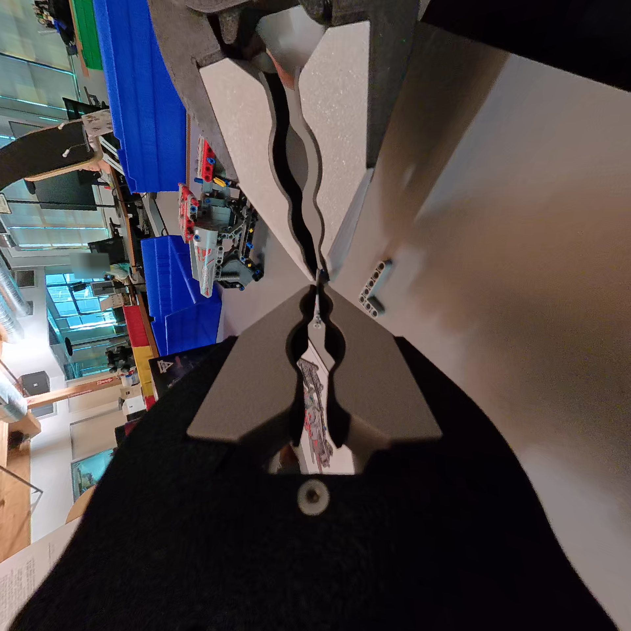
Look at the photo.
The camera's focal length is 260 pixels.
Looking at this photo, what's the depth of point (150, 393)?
172.5 centimeters
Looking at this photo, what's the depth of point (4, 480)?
445.8 centimeters
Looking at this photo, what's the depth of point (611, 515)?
11.9 centimeters
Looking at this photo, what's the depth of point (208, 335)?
57.7 centimeters
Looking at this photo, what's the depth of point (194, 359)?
46.1 centimeters
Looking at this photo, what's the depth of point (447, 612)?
3.8 centimeters
